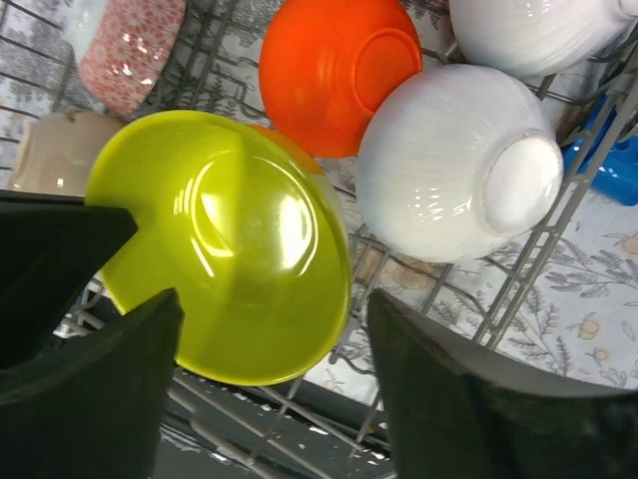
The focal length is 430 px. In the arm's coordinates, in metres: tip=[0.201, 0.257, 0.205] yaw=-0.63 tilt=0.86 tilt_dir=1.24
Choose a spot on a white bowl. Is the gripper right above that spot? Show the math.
White bowl: pixel (460, 160)
Spot straight below the gripper: (304, 282)
Offset right in the image ≈ 0.064 m
Offset up in the image ≈ 0.054 m
Image right, in the arm's axes = (cos(yaw), sin(yaw)) = (cos(-0.63), sin(-0.63)) = (0.808, -0.589)
Image up, in the arm's axes = (-sin(yaw), cos(yaw)) = (0.589, 0.808)
Move = offset right × image right + offset up × image up = 0.064 × (0.808, -0.589) + 0.054 × (0.589, 0.808) = (0.084, 0.006) m
Target = tip + move = (0.201, 0.257) + (0.084, 0.006) = (0.285, 0.263) m
Distance to move = √(0.084² + 0.006²) = 0.084 m
Lined up (within 0.02 m)? 0.084 ≥ 0.02, so no
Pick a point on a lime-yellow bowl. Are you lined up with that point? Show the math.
Lime-yellow bowl: pixel (239, 243)
Spot straight below the gripper: (304, 282)
Offset right in the image ≈ -0.034 m
Offset up in the image ≈ 0.016 m
Image right, in the arm's axes = (cos(yaw), sin(yaw)) = (cos(-0.63), sin(-0.63)) = (0.808, -0.589)
Image up, in the arm's axes = (-sin(yaw), cos(yaw)) = (0.589, 0.808)
Move = offset right × image right + offset up × image up = -0.034 × (0.808, -0.589) + 0.016 × (0.589, 0.808) = (-0.018, 0.033) m
Target = tip + move = (0.201, 0.257) + (-0.018, 0.033) = (0.183, 0.290) m
Distance to move = √((-0.018)² + 0.033²) = 0.038 m
Lined up (within 0.02 m)? 0.038 ≥ 0.02, so no
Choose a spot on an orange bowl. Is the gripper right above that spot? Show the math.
Orange bowl: pixel (343, 45)
Spot straight below the gripper: (304, 282)
Offset right in the image ≈ 0.005 m
Offset up in the image ≈ 0.122 m
Image right, in the arm's axes = (cos(yaw), sin(yaw)) = (cos(-0.63), sin(-0.63)) = (0.808, -0.589)
Image up, in the arm's axes = (-sin(yaw), cos(yaw)) = (0.589, 0.808)
Move = offset right × image right + offset up × image up = 0.005 × (0.808, -0.589) + 0.122 × (0.589, 0.808) = (0.076, 0.096) m
Target = tip + move = (0.201, 0.257) + (0.076, 0.096) = (0.277, 0.353) m
Distance to move = √(0.076² + 0.096²) = 0.122 m
Lined up (within 0.02 m)? 0.122 ≥ 0.02, so no
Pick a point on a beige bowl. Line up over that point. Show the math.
Beige bowl: pixel (65, 137)
Spot straight below the gripper: (304, 282)
Offset right in the image ≈ -0.195 m
Offset up in the image ≈ 0.086 m
Image right, in the arm's axes = (cos(yaw), sin(yaw)) = (cos(-0.63), sin(-0.63)) = (0.808, -0.589)
Image up, in the arm's axes = (-sin(yaw), cos(yaw)) = (0.589, 0.808)
Move = offset right × image right + offset up × image up = -0.195 × (0.808, -0.589) + 0.086 × (0.589, 0.808) = (-0.107, 0.184) m
Target = tip + move = (0.201, 0.257) + (-0.107, 0.184) = (0.094, 0.441) m
Distance to move = √((-0.107)² + 0.184²) = 0.213 m
Already lined up (within 0.02 m)? 0.213 ≥ 0.02, so no
